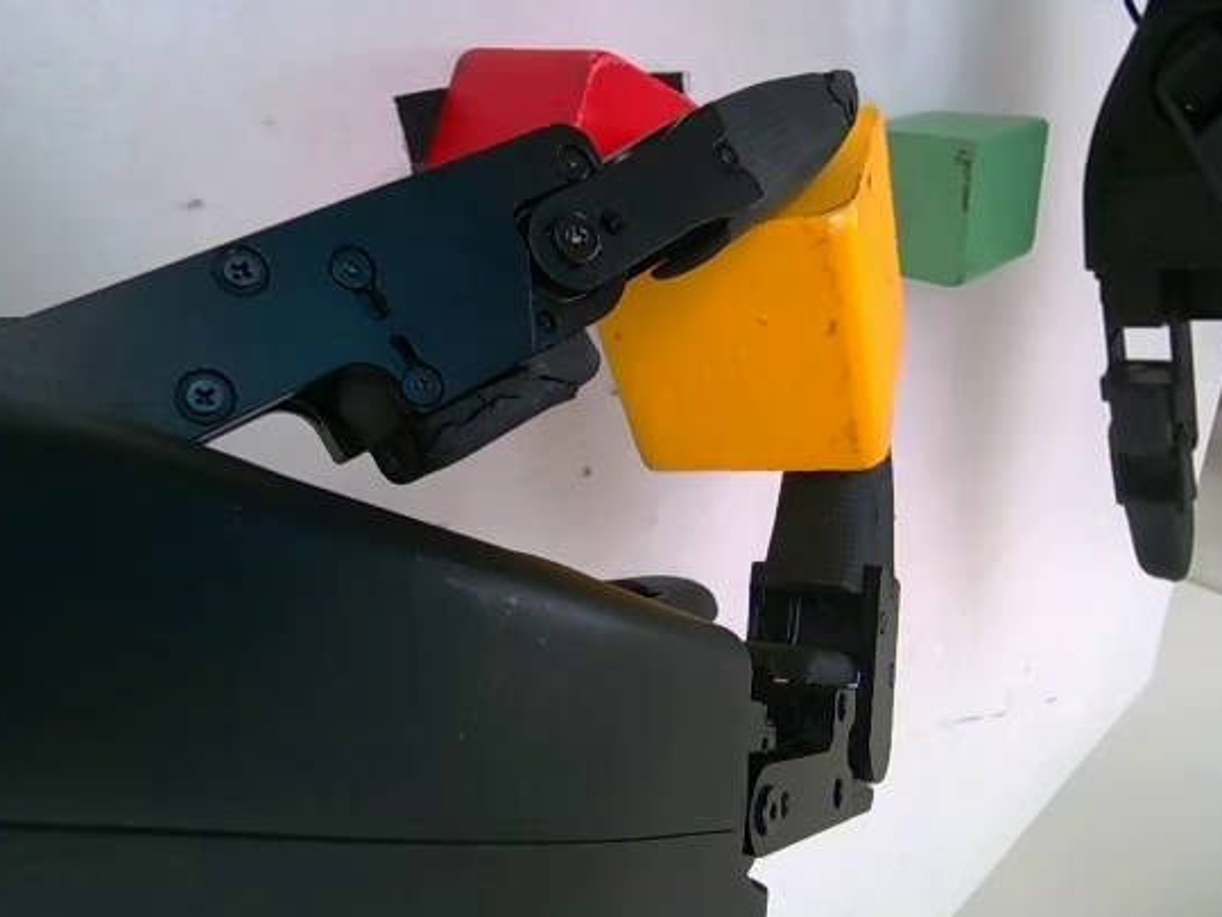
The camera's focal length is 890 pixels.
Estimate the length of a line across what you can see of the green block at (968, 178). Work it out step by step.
Actual size ≈ 5.9 cm
Edges: (968, 114), (968, 281)
Size in pixels = 281 − 114 = 167 px
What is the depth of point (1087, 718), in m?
0.748
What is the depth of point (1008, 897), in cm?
90.0
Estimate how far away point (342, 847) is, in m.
0.058
